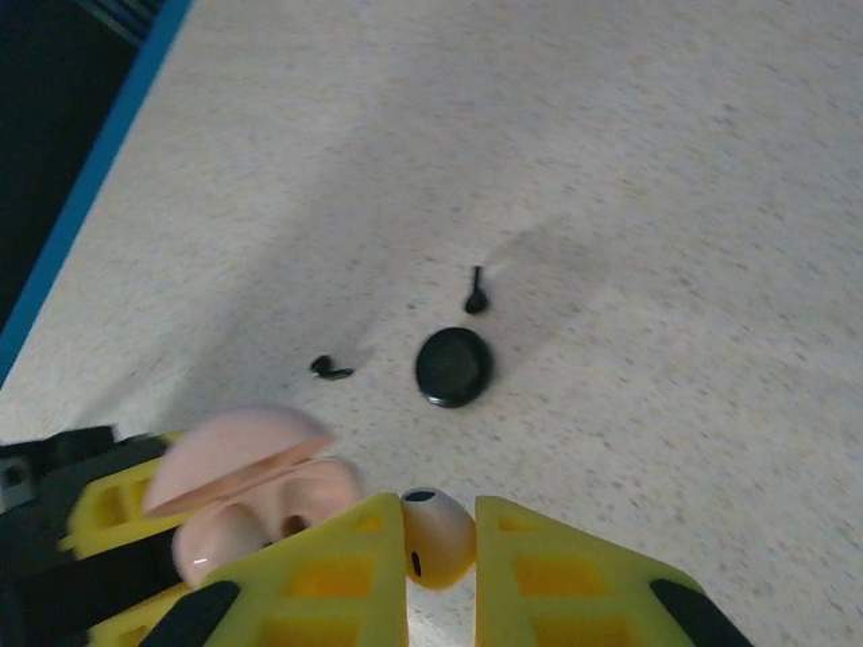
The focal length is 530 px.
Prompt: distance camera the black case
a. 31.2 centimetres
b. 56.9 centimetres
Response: a.

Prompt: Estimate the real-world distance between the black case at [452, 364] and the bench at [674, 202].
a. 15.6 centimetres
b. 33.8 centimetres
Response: a.

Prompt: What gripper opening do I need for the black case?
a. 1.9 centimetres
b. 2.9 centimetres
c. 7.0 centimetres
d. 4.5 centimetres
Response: d.

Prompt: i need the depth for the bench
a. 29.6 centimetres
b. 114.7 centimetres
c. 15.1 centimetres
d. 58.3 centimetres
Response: a.

